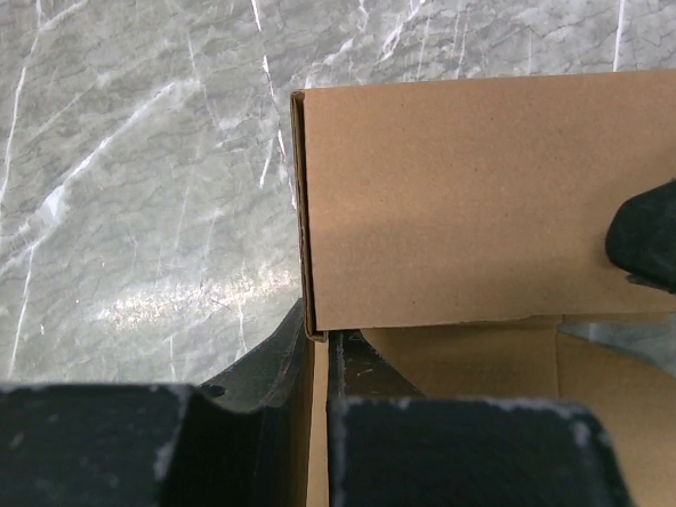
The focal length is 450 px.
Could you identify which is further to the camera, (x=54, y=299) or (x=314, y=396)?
(x=54, y=299)

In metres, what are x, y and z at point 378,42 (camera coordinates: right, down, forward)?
(0.020, -0.105, 0.222)

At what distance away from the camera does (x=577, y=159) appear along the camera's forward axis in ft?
0.340

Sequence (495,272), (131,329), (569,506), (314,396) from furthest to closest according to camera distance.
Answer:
(131,329) → (495,272) → (314,396) → (569,506)

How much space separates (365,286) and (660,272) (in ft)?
0.187

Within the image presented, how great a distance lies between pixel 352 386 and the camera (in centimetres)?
7.9

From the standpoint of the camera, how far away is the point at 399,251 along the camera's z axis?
0.103m

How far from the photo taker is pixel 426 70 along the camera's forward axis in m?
0.218

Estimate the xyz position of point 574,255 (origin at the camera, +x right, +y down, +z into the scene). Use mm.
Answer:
(54, 0, 101)

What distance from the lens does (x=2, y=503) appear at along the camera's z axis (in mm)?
29

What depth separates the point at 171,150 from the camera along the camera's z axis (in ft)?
0.710

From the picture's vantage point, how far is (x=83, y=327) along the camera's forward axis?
20.5 centimetres

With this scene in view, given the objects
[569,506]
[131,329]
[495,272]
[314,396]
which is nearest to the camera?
[569,506]

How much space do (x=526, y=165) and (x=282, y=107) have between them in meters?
0.143

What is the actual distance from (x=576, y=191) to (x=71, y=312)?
0.210 metres

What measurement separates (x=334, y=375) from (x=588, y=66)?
8.36 inches

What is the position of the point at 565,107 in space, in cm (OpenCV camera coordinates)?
(5.4, -3.5, 10.5)

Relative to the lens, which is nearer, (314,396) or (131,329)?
(314,396)

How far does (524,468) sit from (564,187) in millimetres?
88

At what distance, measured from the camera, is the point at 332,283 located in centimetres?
10.3

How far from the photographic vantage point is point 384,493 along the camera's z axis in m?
0.029

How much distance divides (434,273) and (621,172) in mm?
50
